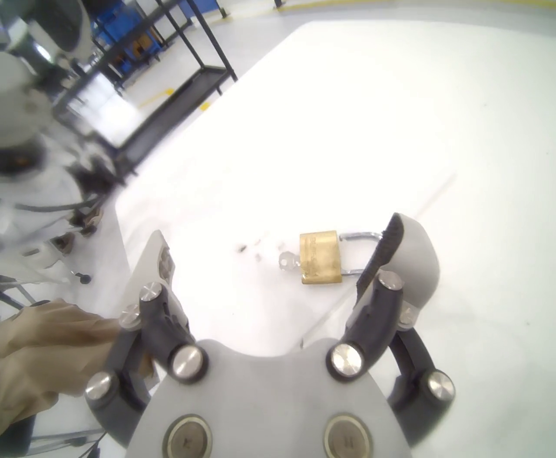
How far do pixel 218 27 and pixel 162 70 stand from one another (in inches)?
46.71

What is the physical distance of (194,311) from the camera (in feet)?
0.733

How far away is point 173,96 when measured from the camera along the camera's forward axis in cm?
116.6

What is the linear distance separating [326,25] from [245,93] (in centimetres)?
22.5

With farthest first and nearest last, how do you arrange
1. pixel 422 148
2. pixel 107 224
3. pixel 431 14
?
1. pixel 107 224
2. pixel 431 14
3. pixel 422 148

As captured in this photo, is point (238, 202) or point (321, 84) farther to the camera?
point (321, 84)

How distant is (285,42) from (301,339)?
57.0 centimetres

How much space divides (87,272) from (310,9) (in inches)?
127.22

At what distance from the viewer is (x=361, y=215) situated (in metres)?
0.198

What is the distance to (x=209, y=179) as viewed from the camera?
1.058ft

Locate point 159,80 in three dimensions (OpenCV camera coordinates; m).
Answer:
(-1.539, -1.856, 2.698)

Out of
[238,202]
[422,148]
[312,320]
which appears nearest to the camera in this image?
[312,320]

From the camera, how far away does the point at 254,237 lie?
0.236 meters

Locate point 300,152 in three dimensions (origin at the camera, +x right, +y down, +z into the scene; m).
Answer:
(0.033, -0.087, 0.270)

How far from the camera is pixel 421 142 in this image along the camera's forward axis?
207 millimetres

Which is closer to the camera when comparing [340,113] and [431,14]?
[340,113]

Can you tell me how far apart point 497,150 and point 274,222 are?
21.9cm

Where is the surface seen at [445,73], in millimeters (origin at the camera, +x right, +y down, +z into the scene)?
(206, -174, 233)

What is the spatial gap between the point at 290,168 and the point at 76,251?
2473mm

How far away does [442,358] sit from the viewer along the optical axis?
129mm

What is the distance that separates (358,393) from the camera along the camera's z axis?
5.2 cm

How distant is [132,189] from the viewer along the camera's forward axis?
1.367 ft
